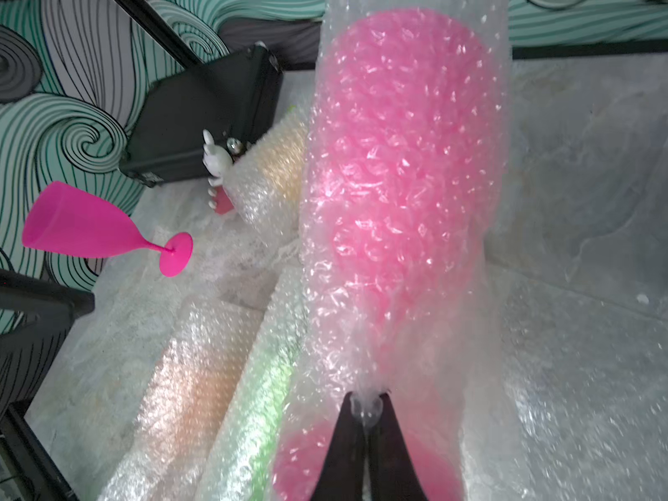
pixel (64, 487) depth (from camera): 0.438m.
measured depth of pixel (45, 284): 0.213m.
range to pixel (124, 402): 0.443m.
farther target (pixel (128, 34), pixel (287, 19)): Pixel (128, 34).
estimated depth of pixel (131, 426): 0.424m.
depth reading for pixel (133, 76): 0.622m.
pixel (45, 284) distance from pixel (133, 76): 0.584m.
